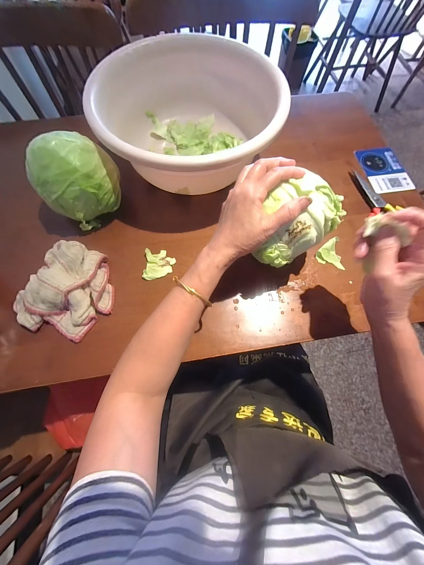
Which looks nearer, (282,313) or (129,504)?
(129,504)

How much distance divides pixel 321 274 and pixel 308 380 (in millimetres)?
266

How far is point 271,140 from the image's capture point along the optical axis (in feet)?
1.128

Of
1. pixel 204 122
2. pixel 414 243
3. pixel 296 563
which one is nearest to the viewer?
pixel 296 563

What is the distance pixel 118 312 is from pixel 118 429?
178 mm

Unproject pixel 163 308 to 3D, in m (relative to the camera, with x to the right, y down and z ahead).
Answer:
(-0.061, 0.034, 0.276)

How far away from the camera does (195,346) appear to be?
338mm

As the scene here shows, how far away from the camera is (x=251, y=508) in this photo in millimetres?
196

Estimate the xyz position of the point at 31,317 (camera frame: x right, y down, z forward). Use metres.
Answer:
(-0.278, 0.054, 0.336)

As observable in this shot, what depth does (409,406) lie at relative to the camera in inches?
11.07

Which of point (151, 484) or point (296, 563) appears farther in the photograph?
point (151, 484)

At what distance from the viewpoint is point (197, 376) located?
0.524 metres

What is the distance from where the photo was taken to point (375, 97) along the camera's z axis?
5.710ft

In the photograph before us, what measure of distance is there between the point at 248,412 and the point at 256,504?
0.699ft

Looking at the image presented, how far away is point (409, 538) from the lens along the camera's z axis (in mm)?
165

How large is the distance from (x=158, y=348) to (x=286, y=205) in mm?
230

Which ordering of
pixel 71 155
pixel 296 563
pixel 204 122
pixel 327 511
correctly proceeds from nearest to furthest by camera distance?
pixel 296 563, pixel 327 511, pixel 71 155, pixel 204 122

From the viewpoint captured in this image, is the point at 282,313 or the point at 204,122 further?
the point at 204,122

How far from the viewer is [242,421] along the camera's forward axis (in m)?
0.399

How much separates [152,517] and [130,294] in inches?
10.62

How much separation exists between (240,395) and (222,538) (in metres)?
0.283

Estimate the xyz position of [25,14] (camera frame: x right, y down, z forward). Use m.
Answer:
(-0.382, -0.551, 0.448)

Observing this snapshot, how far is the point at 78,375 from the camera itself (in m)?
0.327
